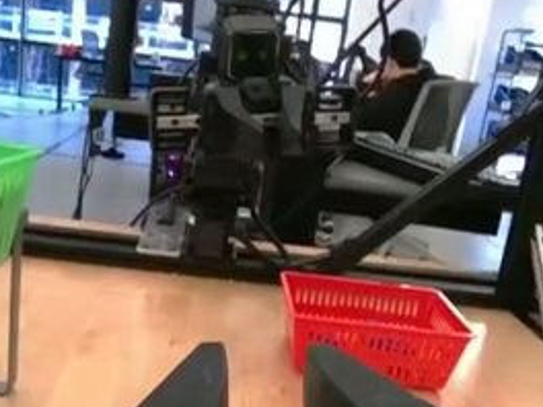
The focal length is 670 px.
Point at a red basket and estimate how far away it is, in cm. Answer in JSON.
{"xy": [369, 305], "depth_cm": 62.4}
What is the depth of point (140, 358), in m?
0.550
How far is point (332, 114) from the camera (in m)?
0.596
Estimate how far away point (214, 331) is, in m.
0.620
